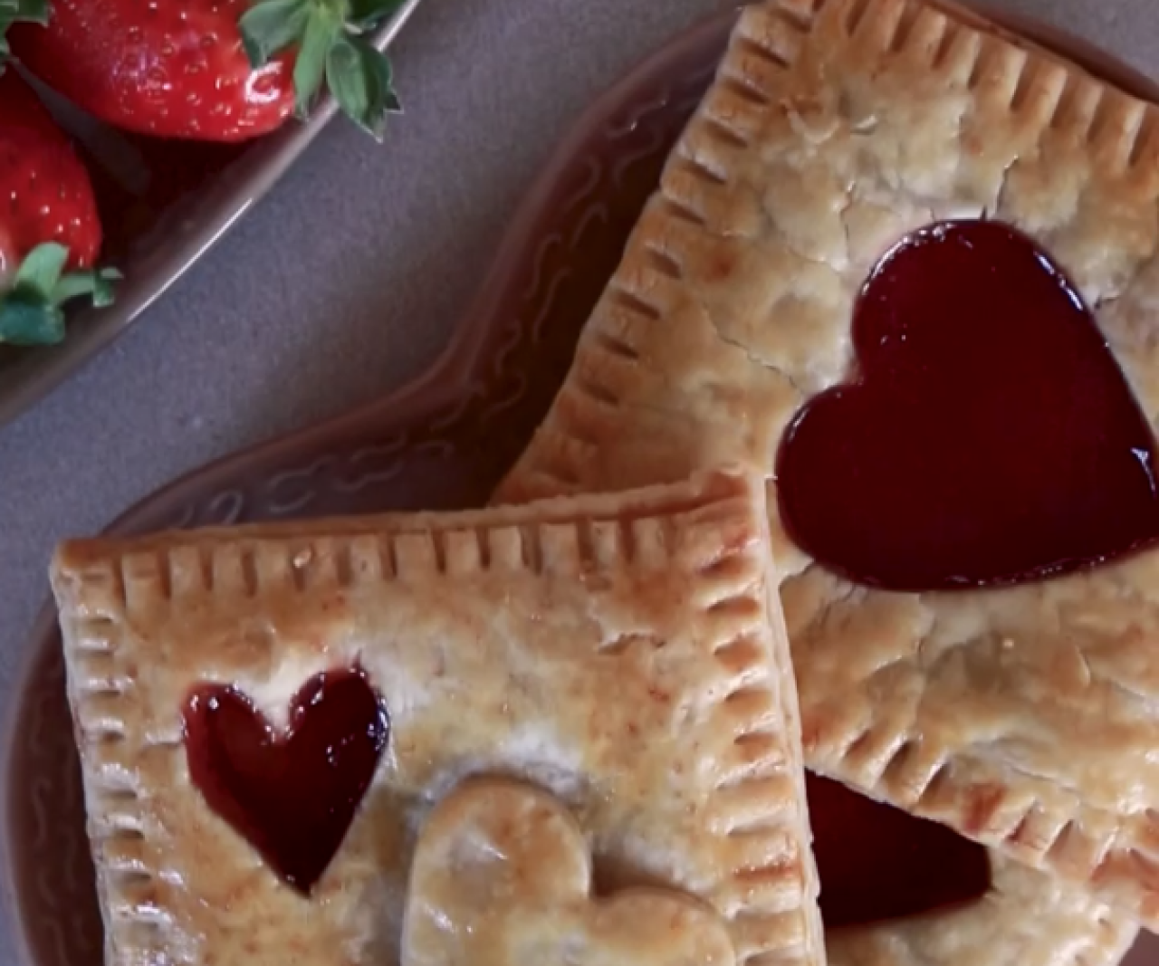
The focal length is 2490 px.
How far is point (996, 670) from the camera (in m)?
0.33
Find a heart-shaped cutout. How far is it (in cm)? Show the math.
Pixel: (289, 767)
Endpoints: (207, 801), (388, 722)
Size in pixels = √((388 − 207)² + (801 − 722)²) = 197 px
True size ≈ 2.5 cm
Depth = focal length × true size / size in pixels = 2490 × 2.5 / 197 = 31.6 cm
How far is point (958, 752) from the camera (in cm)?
32.7
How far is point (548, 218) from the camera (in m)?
0.35
